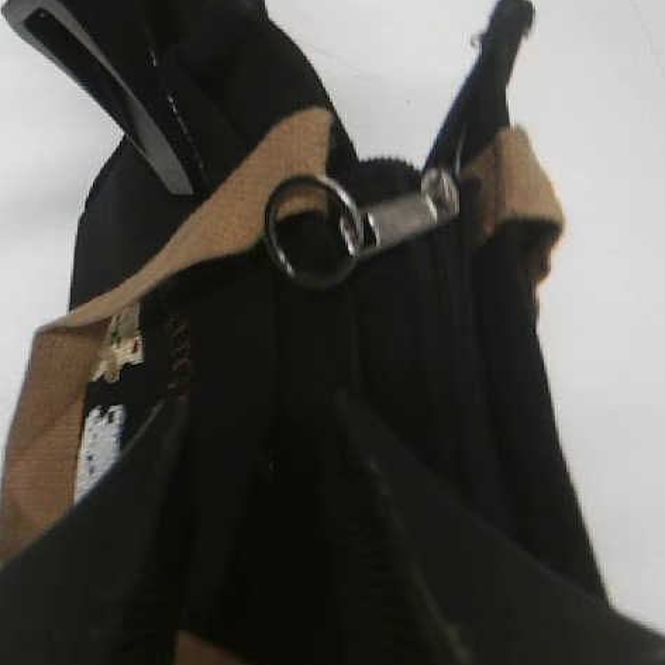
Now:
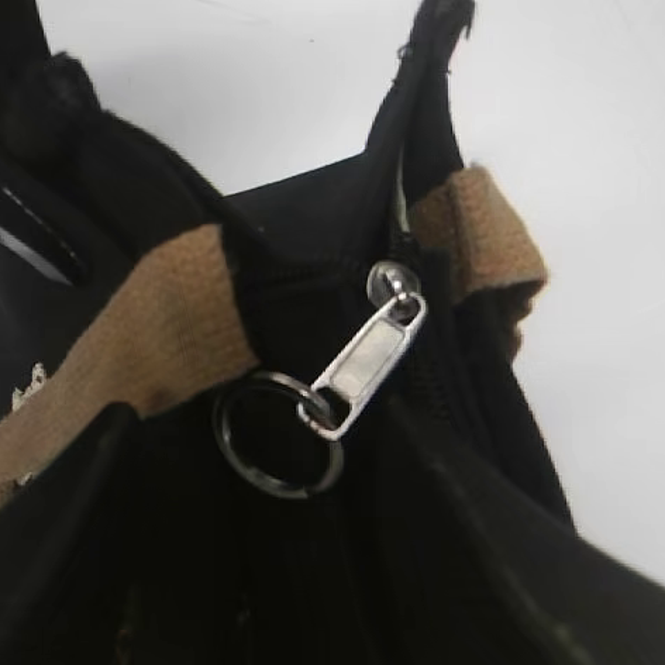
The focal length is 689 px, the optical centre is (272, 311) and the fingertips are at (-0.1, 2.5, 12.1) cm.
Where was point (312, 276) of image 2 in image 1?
[382, 166]
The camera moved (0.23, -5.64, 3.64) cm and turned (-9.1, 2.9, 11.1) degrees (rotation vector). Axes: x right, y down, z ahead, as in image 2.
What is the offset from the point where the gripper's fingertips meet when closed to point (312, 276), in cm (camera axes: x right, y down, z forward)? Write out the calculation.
Match in image 1: (382, 166)
Lens distortion: small
With the camera's turn undone = (382, 166) rotated by (9.1, -2.9, -11.1) degrees = (309, 32)
Shift in y = 32 − 276 = -244 px
Pixels from centre = 32 − 311 = -279 px
Depth = (focal length × move down − pixels from centre × move ahead) / shift = (689 × (-5.64) − (-279) × 3.64) / (-244) = (-3885.96 − (-1015.56)) / (-244) = -2870.4 / (-244) = 11.8 cm
Right of the camera = (x − centre x) × depth / focal length = (312 − 272) × 11.8 / 689 = 0.7 cm
Down from the camera = (y − centre y) × depth / focal length = (276 − 311) × 11.8 / 689 = -0.6 cm
Offset = (right, down, depth) − fingertips = (0.7, -0.6, 11.8) − (-0.1, 2.5, 12.1) = (0.8, -3.1, -0.3) cm
Between the fingers? no
